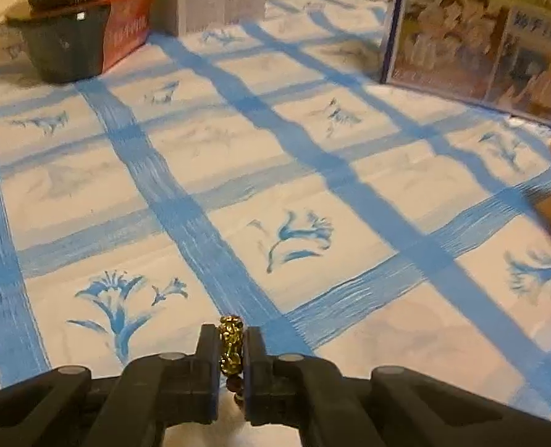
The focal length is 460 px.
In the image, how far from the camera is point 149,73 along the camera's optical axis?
43.5cm

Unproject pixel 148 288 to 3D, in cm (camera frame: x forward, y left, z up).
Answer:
(23.7, 6.7, -3.5)

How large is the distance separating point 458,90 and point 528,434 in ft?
1.474

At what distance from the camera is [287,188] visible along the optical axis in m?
0.311

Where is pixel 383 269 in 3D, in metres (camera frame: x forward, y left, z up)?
(0.264, -0.063, -0.027)

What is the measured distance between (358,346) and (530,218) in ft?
0.620

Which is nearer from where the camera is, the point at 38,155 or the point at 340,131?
the point at 38,155

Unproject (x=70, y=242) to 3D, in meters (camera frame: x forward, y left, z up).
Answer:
(0.255, 0.122, -0.011)

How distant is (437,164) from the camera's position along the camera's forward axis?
1.158ft

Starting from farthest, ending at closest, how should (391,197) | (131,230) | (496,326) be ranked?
(391,197), (131,230), (496,326)

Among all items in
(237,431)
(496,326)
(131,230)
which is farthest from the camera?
(131,230)

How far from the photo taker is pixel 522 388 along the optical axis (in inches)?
8.16

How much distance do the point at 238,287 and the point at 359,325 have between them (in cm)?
6.8

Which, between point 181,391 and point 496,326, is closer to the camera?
point 181,391

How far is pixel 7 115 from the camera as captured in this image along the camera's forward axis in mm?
361

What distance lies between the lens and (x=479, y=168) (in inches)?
14.06

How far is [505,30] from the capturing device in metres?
0.396

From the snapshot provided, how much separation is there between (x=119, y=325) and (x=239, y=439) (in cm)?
8.4

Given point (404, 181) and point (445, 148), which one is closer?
point (404, 181)

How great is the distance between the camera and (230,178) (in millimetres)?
315

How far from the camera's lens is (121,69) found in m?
0.439

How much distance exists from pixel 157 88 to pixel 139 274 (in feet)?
0.751

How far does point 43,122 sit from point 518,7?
46.2cm
